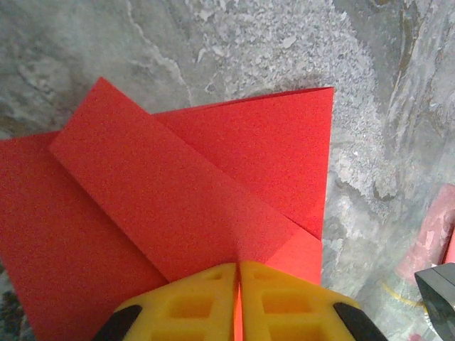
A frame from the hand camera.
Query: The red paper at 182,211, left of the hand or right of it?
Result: left
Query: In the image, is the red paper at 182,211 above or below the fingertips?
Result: above
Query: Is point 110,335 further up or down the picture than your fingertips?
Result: down
